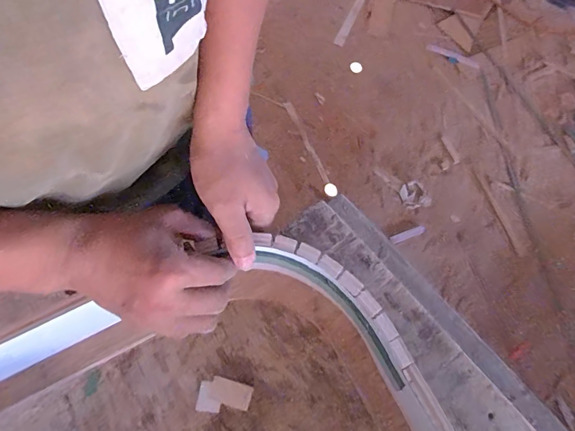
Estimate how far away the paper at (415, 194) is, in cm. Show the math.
Edge pixels: (399, 196), (430, 197)
Actual size ≈ 11.8 cm
Size in pixels = √((430 − 399)² + (197 − 196)²) = 31 px
Focal length ≈ 370 px
Depth = focal length × actual size ÷ size in pixels = 370 × 11.8 ÷ 31 = 140.8 cm
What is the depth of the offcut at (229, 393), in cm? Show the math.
Edge pixels: (210, 384), (252, 396)
Actual size ≈ 4.3 cm
Size in pixels = √((252 − 210)² + (396 − 384)²) = 44 px
Depth = focal length × actual size ÷ size in pixels = 370 × 4.3 ÷ 44 = 36.2 cm
